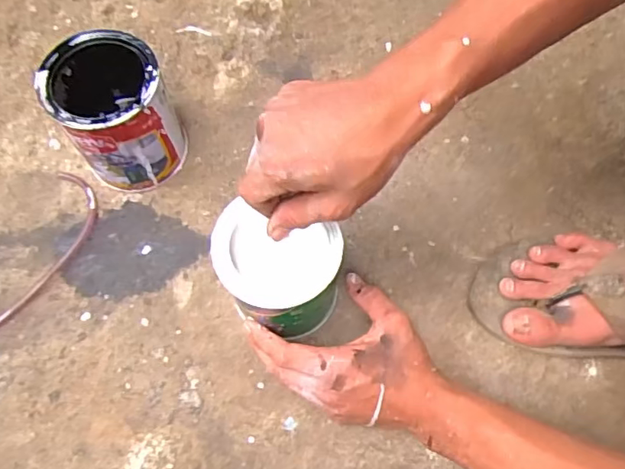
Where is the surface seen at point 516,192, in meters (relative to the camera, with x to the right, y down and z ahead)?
(0.217, -0.045, 0.567)

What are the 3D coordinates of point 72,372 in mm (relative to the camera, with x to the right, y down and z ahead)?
(-223, 128, 495)

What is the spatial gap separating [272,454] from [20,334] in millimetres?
266

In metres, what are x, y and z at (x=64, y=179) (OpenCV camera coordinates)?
(-0.264, -0.059, 0.567)

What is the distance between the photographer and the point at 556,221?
55.1cm

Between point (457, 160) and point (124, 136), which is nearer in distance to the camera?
point (124, 136)

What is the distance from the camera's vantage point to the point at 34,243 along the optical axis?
0.543 m

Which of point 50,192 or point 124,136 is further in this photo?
point 50,192

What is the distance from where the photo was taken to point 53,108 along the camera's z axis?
1.500 ft

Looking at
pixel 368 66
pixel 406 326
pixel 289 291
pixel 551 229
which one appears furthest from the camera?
pixel 368 66

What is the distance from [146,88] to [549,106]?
1.445 feet

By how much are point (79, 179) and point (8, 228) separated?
86mm

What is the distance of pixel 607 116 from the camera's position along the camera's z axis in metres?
0.605

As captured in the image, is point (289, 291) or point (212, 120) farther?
point (212, 120)

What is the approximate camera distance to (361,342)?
1.444ft

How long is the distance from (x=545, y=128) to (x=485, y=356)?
274 millimetres

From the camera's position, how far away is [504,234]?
547mm

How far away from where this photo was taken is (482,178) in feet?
1.873

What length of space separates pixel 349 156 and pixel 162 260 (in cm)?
28.1

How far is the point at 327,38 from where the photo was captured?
2.067ft

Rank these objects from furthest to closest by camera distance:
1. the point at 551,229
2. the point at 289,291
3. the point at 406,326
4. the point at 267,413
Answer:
the point at 551,229 → the point at 267,413 → the point at 406,326 → the point at 289,291

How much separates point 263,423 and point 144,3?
514mm

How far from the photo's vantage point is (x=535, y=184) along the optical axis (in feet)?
1.869
